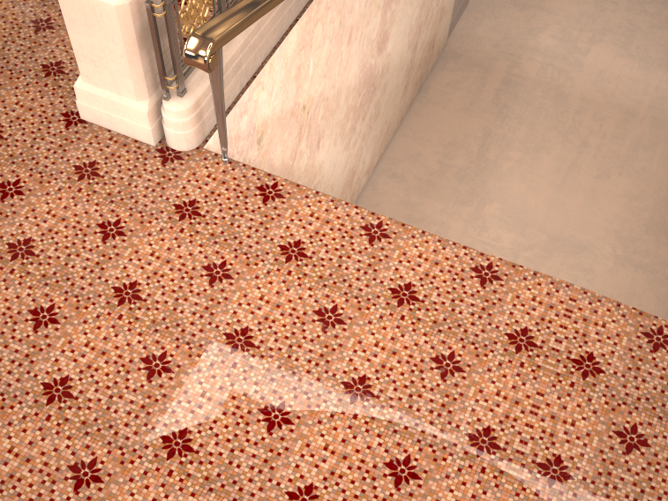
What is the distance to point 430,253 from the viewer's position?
3.73 meters

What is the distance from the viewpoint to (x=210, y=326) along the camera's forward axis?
3.43 m

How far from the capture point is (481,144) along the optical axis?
8385mm

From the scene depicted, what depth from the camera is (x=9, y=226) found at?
12.2ft

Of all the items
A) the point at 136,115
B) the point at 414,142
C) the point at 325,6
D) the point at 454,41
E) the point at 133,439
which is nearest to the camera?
the point at 133,439

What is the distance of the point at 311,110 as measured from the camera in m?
5.52

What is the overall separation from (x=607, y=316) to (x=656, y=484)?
2.67ft

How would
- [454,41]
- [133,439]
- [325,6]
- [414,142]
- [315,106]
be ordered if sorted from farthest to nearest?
[454,41]
[414,142]
[315,106]
[325,6]
[133,439]

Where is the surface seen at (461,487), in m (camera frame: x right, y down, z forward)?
(0.51, 0.95, 3.02)

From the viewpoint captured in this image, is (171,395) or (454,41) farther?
(454,41)

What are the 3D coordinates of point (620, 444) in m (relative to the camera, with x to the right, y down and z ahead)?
(1.20, 0.81, 3.16)

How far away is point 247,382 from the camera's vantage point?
10.7ft

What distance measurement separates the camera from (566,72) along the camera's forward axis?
9119 mm

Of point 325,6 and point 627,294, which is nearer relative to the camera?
point 325,6

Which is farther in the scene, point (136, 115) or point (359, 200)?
point (359, 200)

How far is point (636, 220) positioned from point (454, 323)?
505 centimetres

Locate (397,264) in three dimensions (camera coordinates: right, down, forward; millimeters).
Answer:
(300, 66, 3680)

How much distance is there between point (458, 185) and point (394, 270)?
14.9 ft

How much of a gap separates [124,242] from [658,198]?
6137 mm

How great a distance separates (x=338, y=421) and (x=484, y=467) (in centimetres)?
63

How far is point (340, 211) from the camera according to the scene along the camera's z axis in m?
3.86

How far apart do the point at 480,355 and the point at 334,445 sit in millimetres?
781

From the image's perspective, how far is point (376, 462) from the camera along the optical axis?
3.07 m
